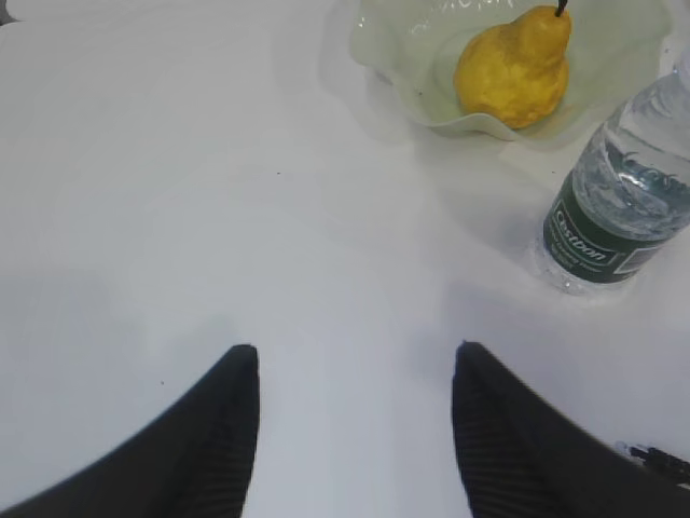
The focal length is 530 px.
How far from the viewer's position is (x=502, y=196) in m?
0.363

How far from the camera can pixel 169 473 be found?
7.0 cm

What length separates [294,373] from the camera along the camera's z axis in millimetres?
318

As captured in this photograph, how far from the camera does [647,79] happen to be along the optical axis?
0.343 meters

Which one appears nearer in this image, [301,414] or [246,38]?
[301,414]

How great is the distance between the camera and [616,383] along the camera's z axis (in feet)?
0.995

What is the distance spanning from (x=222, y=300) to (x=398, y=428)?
135 millimetres

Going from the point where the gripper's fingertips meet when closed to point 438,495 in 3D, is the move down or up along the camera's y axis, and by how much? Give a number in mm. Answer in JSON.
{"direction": "down", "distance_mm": 103}

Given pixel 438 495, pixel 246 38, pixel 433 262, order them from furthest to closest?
pixel 246 38, pixel 433 262, pixel 438 495

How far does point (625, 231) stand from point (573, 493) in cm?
21.4

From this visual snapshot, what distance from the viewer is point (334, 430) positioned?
0.302 metres

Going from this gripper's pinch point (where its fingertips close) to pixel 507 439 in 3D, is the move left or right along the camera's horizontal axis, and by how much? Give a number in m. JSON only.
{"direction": "right", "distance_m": 0.024}

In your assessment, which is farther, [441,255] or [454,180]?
[454,180]

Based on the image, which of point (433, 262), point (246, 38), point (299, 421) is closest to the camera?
point (299, 421)

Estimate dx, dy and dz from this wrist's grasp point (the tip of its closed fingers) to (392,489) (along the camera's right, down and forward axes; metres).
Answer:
(0.023, 0.101, 0.166)

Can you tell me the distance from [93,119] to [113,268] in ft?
0.443

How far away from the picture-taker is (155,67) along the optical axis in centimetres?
43.9

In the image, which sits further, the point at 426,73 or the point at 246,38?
the point at 246,38

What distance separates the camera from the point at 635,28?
0.378 m

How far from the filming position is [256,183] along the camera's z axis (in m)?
0.382

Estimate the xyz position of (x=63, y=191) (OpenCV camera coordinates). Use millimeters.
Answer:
(-206, -36, 390)

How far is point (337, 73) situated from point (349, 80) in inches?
0.48

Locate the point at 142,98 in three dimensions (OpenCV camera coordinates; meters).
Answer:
(-0.162, -0.114, 0.425)

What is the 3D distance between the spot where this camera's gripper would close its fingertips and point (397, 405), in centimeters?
19.7

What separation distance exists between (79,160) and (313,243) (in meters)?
0.194

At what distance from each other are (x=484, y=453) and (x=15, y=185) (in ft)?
1.340

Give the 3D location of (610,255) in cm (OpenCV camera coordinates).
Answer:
(13.4, 0.7, 27.1)
